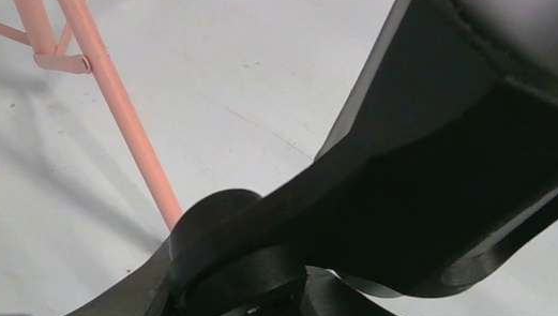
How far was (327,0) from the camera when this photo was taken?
1.727 ft

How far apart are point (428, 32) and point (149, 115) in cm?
36.1

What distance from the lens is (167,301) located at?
0.089m

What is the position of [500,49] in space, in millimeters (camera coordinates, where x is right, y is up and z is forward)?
(27, 13, 59)

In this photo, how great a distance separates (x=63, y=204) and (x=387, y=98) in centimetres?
32.3

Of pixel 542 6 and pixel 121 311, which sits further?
pixel 121 311

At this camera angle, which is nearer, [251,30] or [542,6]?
[542,6]

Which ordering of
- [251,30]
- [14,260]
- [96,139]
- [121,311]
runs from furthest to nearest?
[251,30]
[96,139]
[14,260]
[121,311]

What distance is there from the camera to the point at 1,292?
29.0 cm

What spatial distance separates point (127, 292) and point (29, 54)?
0.412m

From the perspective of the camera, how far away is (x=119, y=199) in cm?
34.4

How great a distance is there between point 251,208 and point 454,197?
0.037 metres

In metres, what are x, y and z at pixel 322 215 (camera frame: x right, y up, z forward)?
(0.007, -0.010, 0.081)

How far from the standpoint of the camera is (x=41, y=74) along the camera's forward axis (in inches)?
16.15

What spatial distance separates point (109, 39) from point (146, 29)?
38 millimetres

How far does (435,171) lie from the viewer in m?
0.068

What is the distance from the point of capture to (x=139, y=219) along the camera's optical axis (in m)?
0.337

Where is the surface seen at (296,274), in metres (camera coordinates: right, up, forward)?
(0.003, -0.022, 0.084)

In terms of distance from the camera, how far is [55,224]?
12.77 inches

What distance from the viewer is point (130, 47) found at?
0.445 meters

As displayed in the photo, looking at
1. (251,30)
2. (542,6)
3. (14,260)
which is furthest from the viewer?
(251,30)

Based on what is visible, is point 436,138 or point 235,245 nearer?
point 436,138

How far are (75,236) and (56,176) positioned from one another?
58mm
